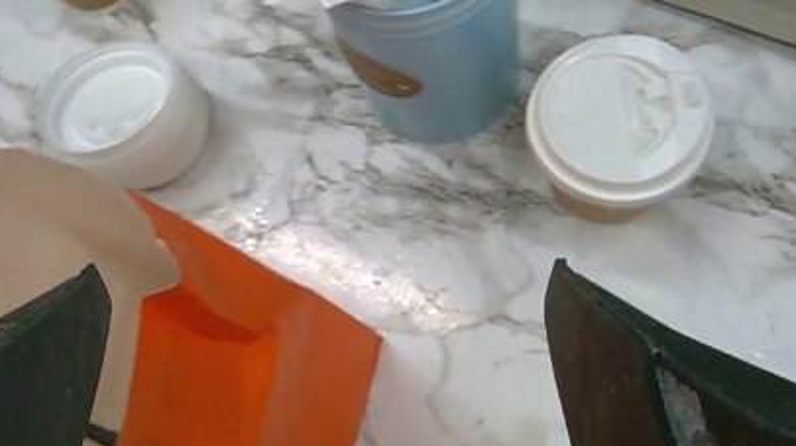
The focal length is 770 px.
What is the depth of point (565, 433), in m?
0.42
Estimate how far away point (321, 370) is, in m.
0.38
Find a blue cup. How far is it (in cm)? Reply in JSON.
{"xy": [435, 65], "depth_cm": 39.6}
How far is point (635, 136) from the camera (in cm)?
36.9
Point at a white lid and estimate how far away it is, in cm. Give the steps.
Pixel: (622, 118)
Edges: (538, 162), (702, 81)
Apparent size = √((702 - 538)² + (162 - 81)²) = 183 px
True size ≈ 8.5 cm
Depth = focal length · true size / apparent size = 770 · 8.5 / 183 = 35.8 cm
